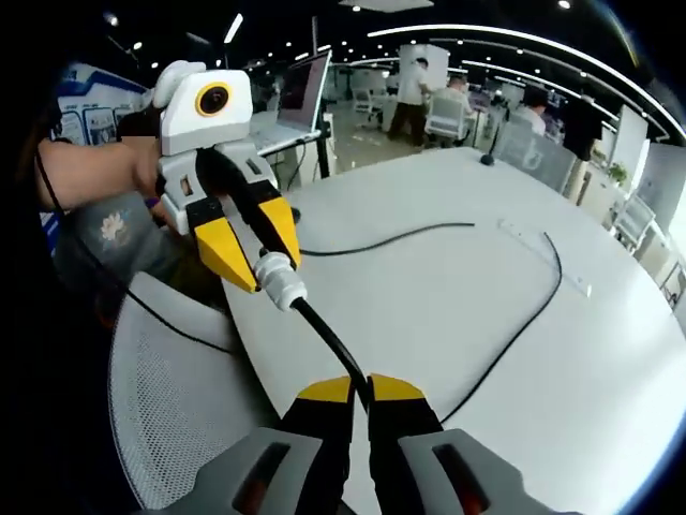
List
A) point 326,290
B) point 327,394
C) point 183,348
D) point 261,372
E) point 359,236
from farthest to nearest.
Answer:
point 359,236, point 326,290, point 261,372, point 183,348, point 327,394

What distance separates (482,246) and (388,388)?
16.93 inches

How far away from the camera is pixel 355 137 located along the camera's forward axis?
3.669 m

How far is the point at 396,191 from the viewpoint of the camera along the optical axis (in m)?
0.575

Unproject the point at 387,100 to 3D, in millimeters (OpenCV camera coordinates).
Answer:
(649, -3133, 3408)

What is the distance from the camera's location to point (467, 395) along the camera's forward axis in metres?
0.229

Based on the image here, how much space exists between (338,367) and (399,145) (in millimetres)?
3782

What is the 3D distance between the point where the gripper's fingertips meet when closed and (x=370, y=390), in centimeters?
3.4

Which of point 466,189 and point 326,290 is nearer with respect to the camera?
point 326,290

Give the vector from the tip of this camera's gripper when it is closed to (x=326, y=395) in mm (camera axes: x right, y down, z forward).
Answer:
(-15, -10, -44)

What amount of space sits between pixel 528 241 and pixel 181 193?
0.626 m

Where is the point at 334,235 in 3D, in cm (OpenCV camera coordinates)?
(-3.6, -6.3, 45.1)

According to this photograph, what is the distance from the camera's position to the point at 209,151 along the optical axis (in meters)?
0.145

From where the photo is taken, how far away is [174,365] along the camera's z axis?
18.1cm

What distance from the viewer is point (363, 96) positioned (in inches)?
146.14

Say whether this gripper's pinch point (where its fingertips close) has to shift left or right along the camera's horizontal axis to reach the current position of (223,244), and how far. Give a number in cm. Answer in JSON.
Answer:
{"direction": "left", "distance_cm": 7.5}

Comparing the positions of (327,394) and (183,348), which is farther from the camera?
(183,348)

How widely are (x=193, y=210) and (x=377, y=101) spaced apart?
4789 millimetres

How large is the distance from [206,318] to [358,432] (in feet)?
0.873

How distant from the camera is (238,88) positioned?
4.47 inches

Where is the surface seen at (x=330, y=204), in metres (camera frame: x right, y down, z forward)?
(-0.054, -0.152, 0.536)

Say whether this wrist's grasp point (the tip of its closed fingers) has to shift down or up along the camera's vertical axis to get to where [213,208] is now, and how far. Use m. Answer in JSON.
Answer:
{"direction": "up", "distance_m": 0.097}

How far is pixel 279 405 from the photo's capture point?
0.757 ft

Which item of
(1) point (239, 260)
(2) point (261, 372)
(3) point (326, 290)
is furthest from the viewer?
(3) point (326, 290)

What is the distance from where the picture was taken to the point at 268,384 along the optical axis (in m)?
0.249

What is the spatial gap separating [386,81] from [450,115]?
2.092 m

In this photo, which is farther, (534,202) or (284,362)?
(534,202)
